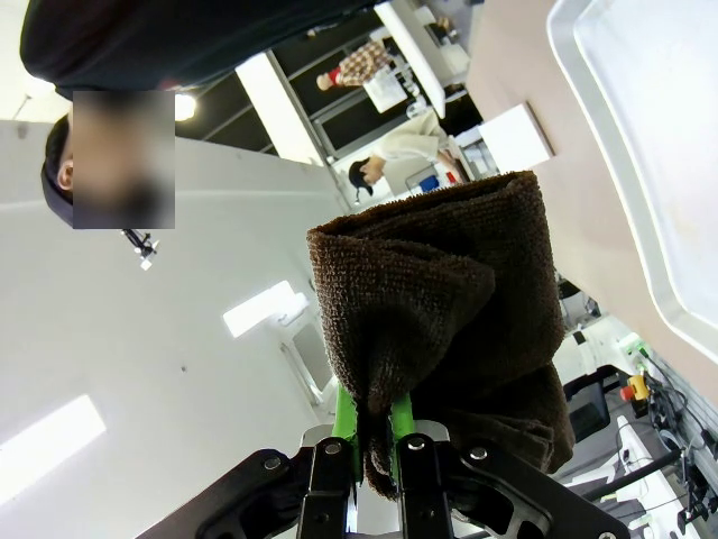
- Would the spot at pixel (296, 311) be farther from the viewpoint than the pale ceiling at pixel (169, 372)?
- Yes
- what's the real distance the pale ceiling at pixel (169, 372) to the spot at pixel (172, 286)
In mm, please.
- Approximately 539 millimeters
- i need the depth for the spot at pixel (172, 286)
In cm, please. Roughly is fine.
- Approximately 227 centimeters
